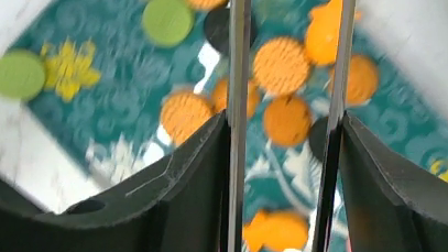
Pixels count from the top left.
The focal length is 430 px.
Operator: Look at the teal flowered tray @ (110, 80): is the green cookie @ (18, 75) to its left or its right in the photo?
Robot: left
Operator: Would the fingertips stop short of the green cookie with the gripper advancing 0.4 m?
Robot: no
